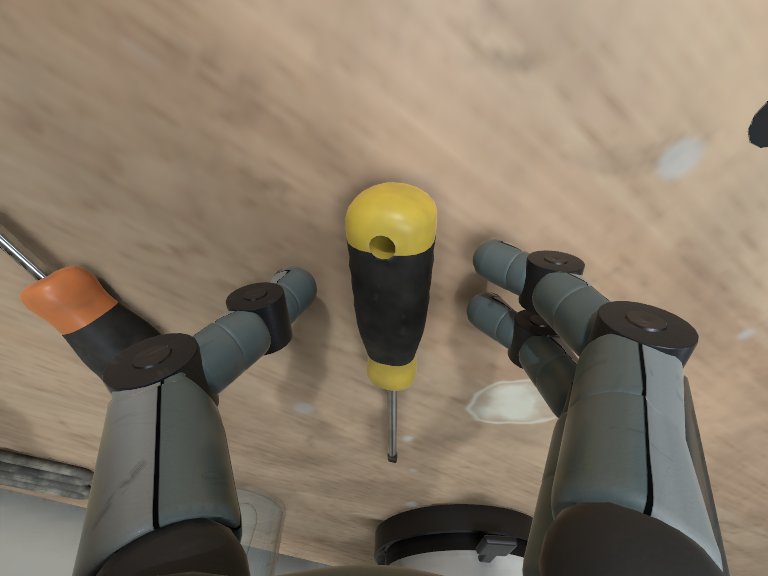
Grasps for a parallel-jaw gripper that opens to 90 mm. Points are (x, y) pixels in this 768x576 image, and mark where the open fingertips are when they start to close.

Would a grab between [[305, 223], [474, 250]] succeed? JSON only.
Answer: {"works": true}

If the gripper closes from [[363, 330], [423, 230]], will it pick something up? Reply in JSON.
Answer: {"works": false, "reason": "too_narrow"}

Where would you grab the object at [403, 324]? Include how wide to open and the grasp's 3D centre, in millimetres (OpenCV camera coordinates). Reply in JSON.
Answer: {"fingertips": [[333, 290], [448, 292]], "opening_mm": 53, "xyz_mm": [3, 2, 146]}

